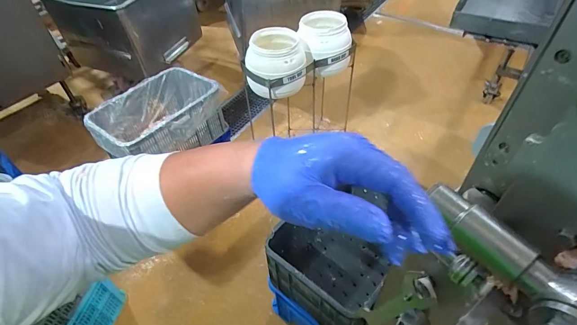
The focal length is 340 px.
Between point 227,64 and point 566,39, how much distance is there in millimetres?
2544

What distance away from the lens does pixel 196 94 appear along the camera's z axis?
1691 millimetres

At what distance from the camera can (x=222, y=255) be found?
59.78 inches

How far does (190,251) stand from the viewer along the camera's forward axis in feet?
4.982

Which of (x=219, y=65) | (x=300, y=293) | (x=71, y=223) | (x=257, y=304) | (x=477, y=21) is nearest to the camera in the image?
(x=71, y=223)

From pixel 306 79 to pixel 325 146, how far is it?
4.599 ft

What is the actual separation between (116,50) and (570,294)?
2255 millimetres

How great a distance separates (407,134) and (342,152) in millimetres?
2030

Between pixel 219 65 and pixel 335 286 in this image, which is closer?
pixel 335 286

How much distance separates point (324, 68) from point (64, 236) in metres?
1.412

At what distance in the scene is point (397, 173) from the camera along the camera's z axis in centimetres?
21.2

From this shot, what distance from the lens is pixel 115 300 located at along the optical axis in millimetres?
1315

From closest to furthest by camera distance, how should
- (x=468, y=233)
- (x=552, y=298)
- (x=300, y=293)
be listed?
(x=552, y=298) → (x=468, y=233) → (x=300, y=293)

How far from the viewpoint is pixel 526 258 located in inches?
13.66

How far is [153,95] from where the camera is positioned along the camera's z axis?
1625 millimetres

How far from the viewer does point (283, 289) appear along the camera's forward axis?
3.798 feet

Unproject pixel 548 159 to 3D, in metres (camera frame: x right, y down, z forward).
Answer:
(0.267, -0.003, 0.345)

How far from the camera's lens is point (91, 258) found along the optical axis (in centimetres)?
32.0

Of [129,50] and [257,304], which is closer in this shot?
[257,304]

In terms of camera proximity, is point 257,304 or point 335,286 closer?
point 335,286

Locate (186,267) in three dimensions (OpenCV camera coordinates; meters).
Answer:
(-0.452, 0.462, 1.490)

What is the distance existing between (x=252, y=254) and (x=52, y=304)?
1.265m

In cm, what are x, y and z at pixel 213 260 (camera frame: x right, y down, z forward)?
(-33.5, 43.9, 150.7)
